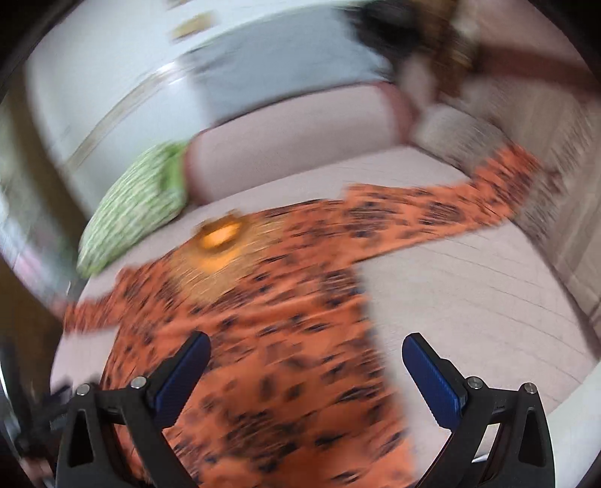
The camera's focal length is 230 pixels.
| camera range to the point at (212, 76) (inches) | 24 |
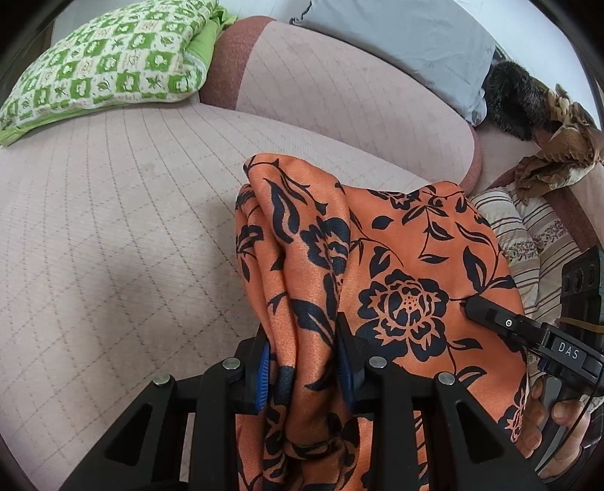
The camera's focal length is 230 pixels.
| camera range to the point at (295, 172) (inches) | 5 |
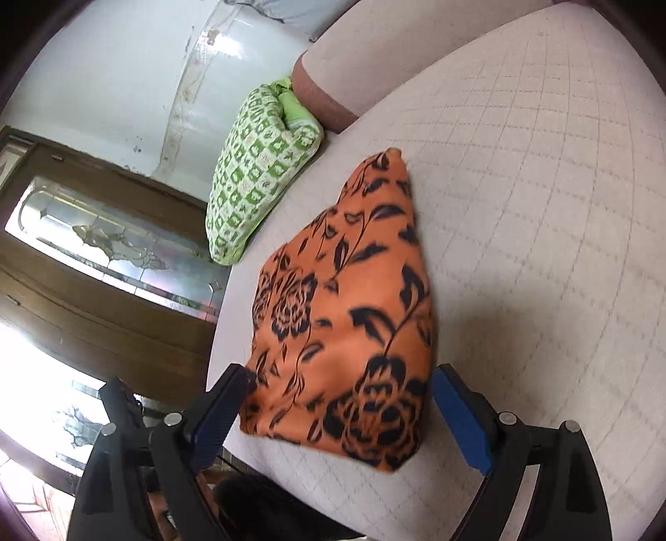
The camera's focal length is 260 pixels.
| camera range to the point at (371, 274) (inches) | 7 |
